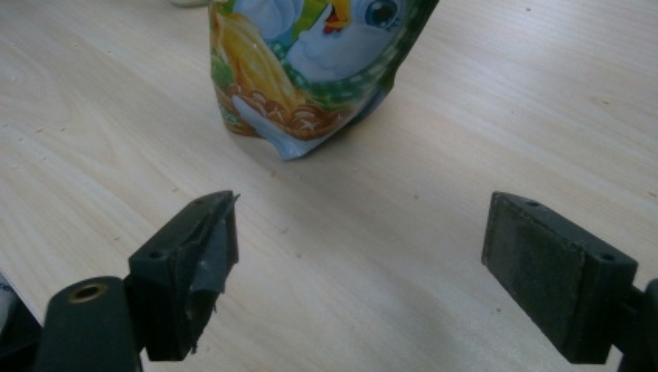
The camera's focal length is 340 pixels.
(1) Depth reading at the pouch at x=318, y=53?
Solution: Approximately 12.0 centimeters.
(2) What's the distance from my viewpoint to pixel x=596, y=200?
Solution: Approximately 15.4 centimeters.
(3) Roughly how much farther back than pixel x=47, y=148 is pixel x=73, y=51?
Solution: Approximately 4.3 centimeters.
(4) what depth is pixel x=230, y=48 at
Solution: Approximately 13.9 centimeters.
(5) What's the distance from my viewpoint to pixel x=480, y=76?
Solution: Approximately 19.9 centimeters.
